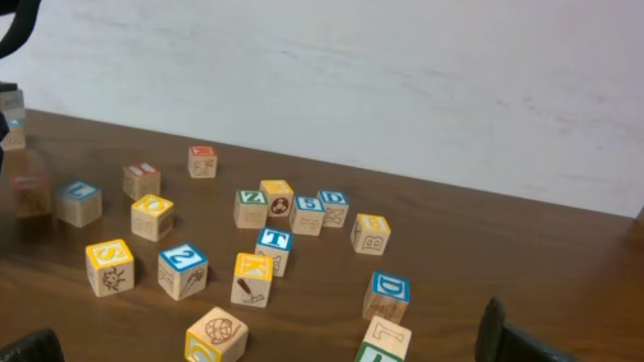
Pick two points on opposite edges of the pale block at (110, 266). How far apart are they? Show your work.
Actual size ≈ 4.0 cm
Edges: (104, 243), (117, 292)
Apparent size = √((117 − 104)² + (292 − 243)²) = 51 px
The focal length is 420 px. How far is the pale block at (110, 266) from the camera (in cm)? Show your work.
Distance = focal length × actual size ÷ apparent size = 420 × 4.0 ÷ 51 = 32.9 cm
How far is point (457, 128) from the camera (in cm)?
58.6
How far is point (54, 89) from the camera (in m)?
0.592
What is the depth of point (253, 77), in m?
0.568
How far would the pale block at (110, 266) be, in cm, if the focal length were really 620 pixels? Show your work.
Distance = focal length × actual size ÷ apparent size = 620 × 4.0 ÷ 51 = 48.6 cm
